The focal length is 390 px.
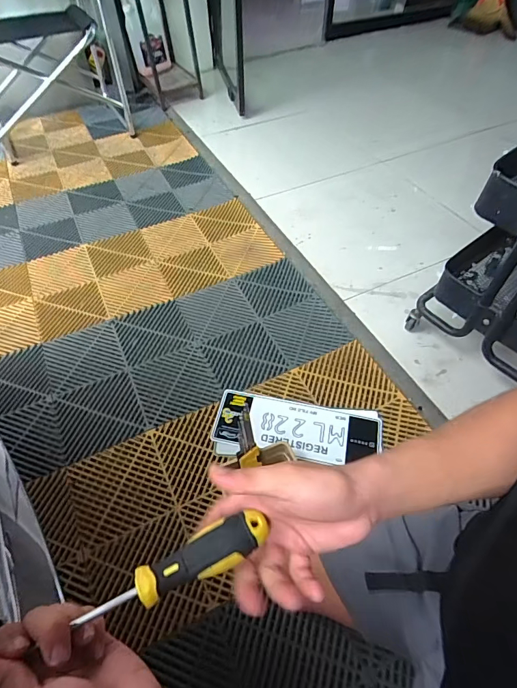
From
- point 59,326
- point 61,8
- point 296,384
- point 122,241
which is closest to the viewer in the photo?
point 296,384

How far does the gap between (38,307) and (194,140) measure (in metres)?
1.026

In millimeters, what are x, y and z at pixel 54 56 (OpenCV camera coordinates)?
(-877, -1238, 1663)

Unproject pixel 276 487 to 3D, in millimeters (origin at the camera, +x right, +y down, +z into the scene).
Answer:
(14, 110, 304)

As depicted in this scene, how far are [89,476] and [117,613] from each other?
0.886ft

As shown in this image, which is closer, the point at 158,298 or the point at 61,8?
the point at 158,298

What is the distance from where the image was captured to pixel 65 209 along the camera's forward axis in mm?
1429

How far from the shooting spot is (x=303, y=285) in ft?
3.923

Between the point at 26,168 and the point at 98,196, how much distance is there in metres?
0.415

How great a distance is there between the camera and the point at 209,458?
0.881 metres

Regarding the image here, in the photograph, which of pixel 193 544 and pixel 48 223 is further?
pixel 48 223

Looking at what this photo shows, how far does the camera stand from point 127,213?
1.432m

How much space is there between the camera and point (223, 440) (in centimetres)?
90.7

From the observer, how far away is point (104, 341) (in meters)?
1.087

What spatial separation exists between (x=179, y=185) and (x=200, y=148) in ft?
0.939

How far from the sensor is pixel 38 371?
1.015 metres

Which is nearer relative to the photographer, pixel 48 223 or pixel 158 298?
pixel 158 298

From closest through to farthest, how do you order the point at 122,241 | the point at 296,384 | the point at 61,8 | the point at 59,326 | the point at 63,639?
the point at 63,639 → the point at 296,384 → the point at 59,326 → the point at 122,241 → the point at 61,8

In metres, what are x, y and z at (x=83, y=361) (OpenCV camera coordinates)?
(-0.466, 0.045, 1.041)

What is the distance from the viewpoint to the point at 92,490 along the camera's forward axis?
0.841 m

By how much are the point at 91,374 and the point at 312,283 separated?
2.222ft

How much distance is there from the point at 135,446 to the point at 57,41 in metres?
1.700

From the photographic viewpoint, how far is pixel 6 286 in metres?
1.198
